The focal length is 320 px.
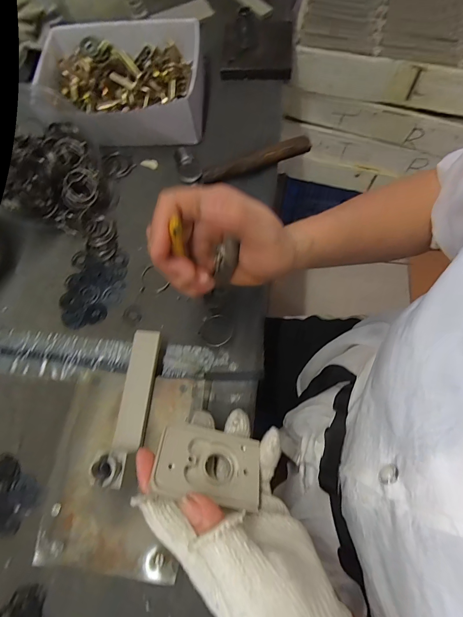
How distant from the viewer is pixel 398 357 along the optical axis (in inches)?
8.52

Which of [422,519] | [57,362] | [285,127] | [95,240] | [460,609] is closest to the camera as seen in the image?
[460,609]

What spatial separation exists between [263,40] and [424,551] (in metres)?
0.59

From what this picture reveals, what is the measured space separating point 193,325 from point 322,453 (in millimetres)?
185

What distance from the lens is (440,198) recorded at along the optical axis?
0.27m

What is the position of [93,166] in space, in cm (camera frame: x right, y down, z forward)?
(-16.5, -17.0, 38.2)

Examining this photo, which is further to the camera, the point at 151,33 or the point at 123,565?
the point at 151,33

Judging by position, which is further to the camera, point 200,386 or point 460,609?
point 200,386

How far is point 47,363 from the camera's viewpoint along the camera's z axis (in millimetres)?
328

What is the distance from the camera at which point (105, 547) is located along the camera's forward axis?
25.9cm

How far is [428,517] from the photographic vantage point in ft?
0.55

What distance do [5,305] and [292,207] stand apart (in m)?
0.92

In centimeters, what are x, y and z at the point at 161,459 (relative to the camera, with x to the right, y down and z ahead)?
(-4.9, 10.6, 22.4)

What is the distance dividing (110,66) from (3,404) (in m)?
0.43

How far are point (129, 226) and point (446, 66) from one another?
0.71m

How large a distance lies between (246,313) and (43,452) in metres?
0.23

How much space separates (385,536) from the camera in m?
0.20

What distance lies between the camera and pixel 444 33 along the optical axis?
657 mm

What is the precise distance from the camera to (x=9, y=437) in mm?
307

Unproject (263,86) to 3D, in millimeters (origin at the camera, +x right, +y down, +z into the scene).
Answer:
(45, -317, 455)

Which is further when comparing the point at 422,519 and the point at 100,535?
the point at 100,535

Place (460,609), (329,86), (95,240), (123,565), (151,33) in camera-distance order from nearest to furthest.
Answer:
1. (460,609)
2. (123,565)
3. (95,240)
4. (151,33)
5. (329,86)

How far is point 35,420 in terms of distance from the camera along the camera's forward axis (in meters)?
0.31
